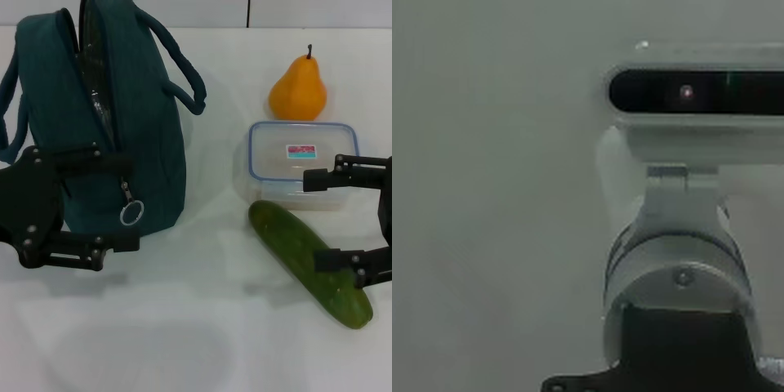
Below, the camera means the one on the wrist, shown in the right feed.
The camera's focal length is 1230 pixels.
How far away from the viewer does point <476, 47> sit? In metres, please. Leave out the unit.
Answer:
1.82
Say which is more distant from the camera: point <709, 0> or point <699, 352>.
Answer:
point <709, 0>
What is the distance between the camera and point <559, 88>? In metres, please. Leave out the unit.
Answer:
1.84
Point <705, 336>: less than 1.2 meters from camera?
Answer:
Yes
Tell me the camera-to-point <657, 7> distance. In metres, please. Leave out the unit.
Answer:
1.85
